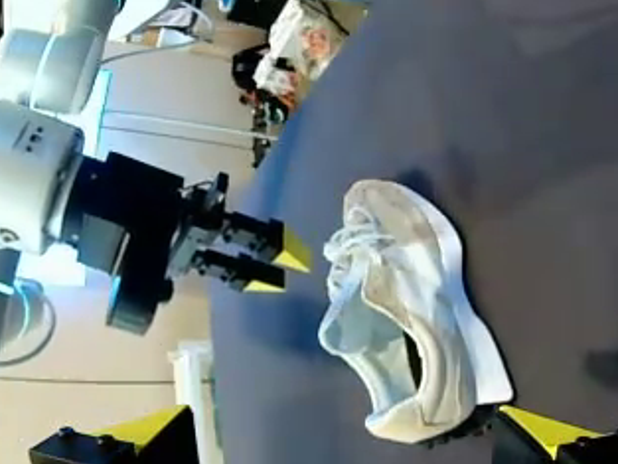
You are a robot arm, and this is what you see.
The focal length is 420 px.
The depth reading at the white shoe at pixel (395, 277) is 35.0 cm.
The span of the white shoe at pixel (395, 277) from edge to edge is 13.7 cm.
